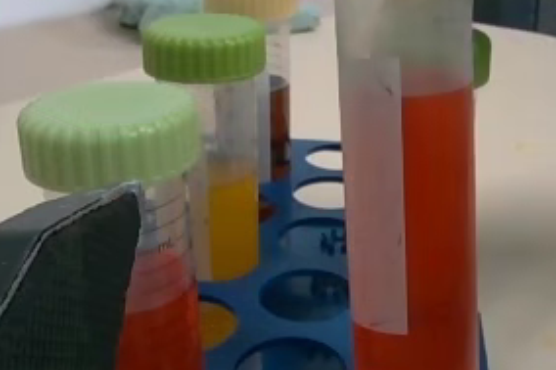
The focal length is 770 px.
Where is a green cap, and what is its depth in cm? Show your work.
Position in the image: (89, 138)
Edge pixels: (21, 144), (198, 124)
Size in pixels = sqrt((198 - 21)^2 + (144 - 124)^2) = 178 px
Actual size ≈ 3.2 cm
Distance = focal length * actual size / size in pixels = 770 * 3.2 / 178 = 13.8 cm
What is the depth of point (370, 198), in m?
0.156
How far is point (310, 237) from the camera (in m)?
0.262
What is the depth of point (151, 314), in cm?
15.5
